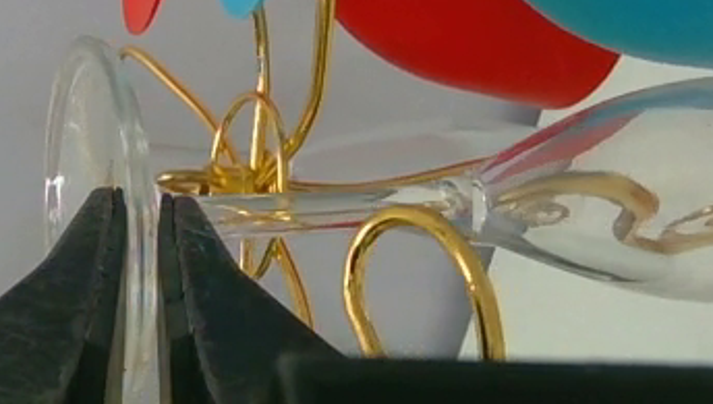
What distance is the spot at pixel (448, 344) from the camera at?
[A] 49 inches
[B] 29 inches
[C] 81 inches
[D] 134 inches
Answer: B
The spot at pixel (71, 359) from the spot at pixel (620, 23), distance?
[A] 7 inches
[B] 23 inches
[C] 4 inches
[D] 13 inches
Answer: A
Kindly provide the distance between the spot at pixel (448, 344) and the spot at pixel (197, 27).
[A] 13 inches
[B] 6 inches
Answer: A
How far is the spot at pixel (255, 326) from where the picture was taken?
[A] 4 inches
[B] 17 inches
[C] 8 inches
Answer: A
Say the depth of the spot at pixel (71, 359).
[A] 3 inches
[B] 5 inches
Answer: A
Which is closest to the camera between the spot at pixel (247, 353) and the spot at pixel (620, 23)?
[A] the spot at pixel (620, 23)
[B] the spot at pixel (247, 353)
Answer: B
